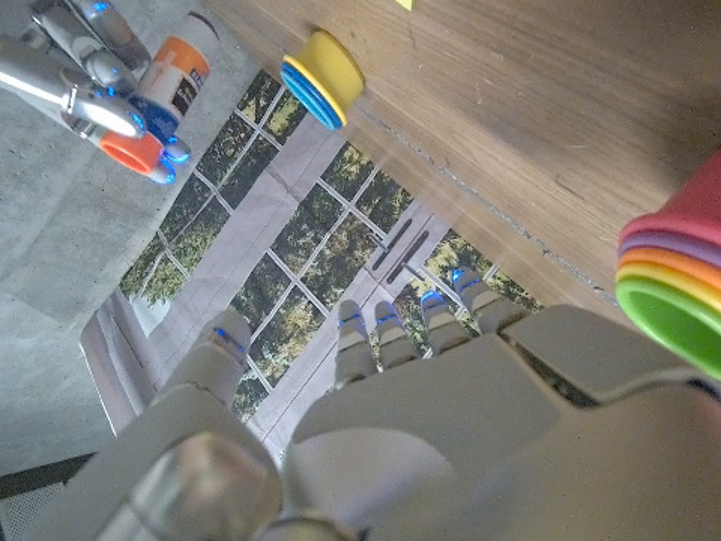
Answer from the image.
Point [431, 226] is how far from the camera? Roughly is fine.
26 in from the camera.

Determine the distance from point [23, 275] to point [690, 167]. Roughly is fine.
I'd say 49 in.

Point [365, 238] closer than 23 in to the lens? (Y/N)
N

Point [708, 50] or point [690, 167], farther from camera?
That would be point [690, 167].

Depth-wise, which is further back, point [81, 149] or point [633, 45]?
The more distant is point [81, 149].

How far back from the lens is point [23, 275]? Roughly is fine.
About 36 in.

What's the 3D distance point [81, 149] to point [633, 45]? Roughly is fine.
Approximately 41 in.

